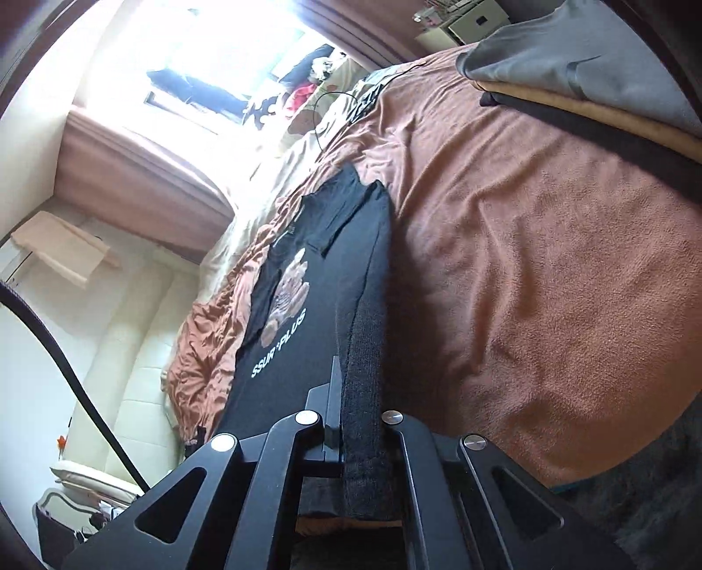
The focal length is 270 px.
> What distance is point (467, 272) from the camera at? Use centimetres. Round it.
Depth: 23 cm.
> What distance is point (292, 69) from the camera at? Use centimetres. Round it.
Depth: 137 cm.
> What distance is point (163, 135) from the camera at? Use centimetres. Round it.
Depth: 138 cm.
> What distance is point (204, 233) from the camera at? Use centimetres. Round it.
Depth: 180 cm.
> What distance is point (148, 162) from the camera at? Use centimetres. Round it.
Depth: 131 cm.
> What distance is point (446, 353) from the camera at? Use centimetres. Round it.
Depth: 20 cm.
